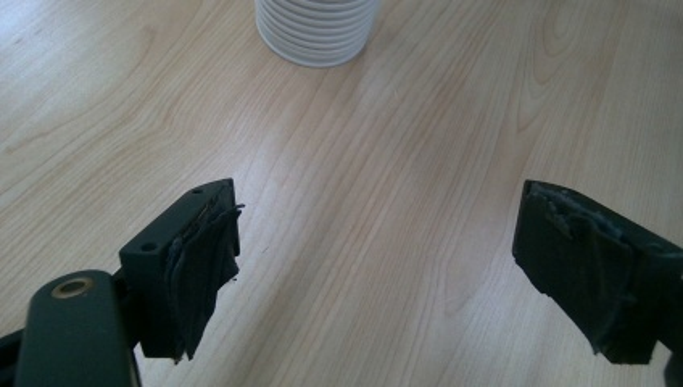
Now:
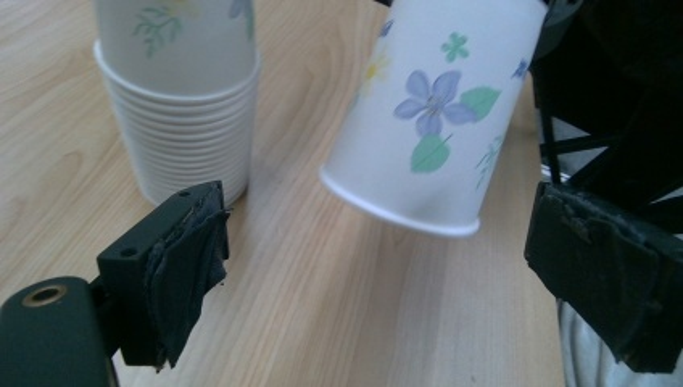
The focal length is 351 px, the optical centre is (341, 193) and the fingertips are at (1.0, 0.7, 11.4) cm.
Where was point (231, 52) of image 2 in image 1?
out of view
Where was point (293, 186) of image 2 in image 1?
[414, 51]
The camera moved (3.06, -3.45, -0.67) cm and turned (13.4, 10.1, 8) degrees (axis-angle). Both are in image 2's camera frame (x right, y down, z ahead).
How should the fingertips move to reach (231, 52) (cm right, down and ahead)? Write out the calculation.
In image 1: out of view, so can't triangulate
Estimated depth ≈ 15.0 cm
Right of the camera = (x - centre x) × depth / focal length = (231 - 341) × 15.0 / 351 = -4.7 cm
Down from the camera = (y - centre y) × depth / focal length = (52 - 193) × 15.0 / 351 = -6.0 cm
From the fingertips = (right, down, depth) - fingertips = (-4.7, -6.0, 15.0) - (1.0, 0.7, 11.4) = (-5.7, -6.7, 3.6) cm
Between the fingers? no
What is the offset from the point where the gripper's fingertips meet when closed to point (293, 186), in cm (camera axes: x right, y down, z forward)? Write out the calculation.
In image 1: (414, 51)
Lens distortion: small
Corrected for the turn = (414, 51) rotated by (-13.4, -10.1, -8) degrees = (335, 137)
Parallax in y = 137 - 186 = -49 px
Pixels from centre = 137 - 193 = -56 px
Depth = (focal length × move down - pixels from centre × move ahead) / parallax = (351 × (-3.45) - (-56) × (-0.67)) / (-49) = (-1210.95 - 37.52) / (-49) = -1248.47 / (-49) = 25.5 cm
Right of the camera = (x - centre x) × depth / focal length = (293 - 341) × 25.5 / 351 = -3.5 cm
Down from the camera = (y - centre y) × depth / focal length = (186 - 193) × 25.5 / 351 = -0.5 cm
From the fingertips = (right, down, depth) - fingertips = (-3.5, -0.5, 25.5) - (1.0, 0.7, 11.4) = (-4.5, -1.2, 14.1) cm
Between the fingers? no
